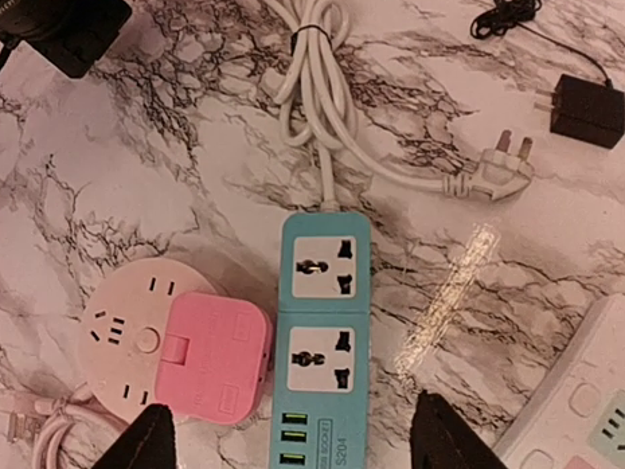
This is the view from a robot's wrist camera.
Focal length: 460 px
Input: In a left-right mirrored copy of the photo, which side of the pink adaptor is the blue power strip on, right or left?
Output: left
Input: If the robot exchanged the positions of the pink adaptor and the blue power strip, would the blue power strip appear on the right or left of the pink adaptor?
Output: left
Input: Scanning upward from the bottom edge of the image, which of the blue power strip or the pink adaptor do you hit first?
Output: the pink adaptor
